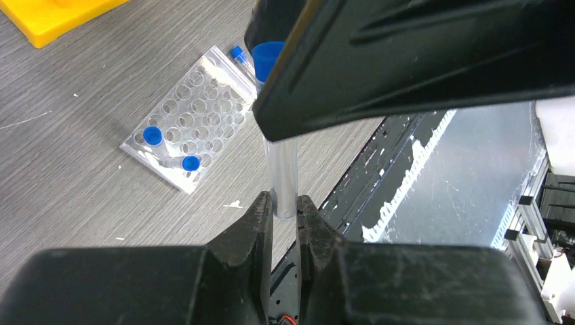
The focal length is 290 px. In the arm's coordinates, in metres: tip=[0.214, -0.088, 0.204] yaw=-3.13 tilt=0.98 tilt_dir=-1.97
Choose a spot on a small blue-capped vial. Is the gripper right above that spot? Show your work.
Small blue-capped vial: at (152, 132)
Where the gripper would land: (193, 180)
Gap right in the image ≈ -0.049 m
Gap up in the image ≈ 0.042 m
Image right, in the arm's axes = (cos(yaw), sin(yaw)) = (cos(-3.13), sin(-3.13)) = (-1.000, -0.012)
Image up, in the arm's axes = (-sin(yaw), cos(yaw)) = (0.012, -1.000)
Move = gap right × image right + gap up × image up = -0.049 × (-1.000, -0.012) + 0.042 × (0.012, -1.000) = (0.050, -0.041) m
Target = tip + move = (0.214, -0.088) + (0.050, -0.041) = (0.264, -0.129) m
Length of the move = √(0.050² + (-0.041)²) = 0.065 m
Lined up (within 0.02 m)? 0.065 ≥ 0.02, so no
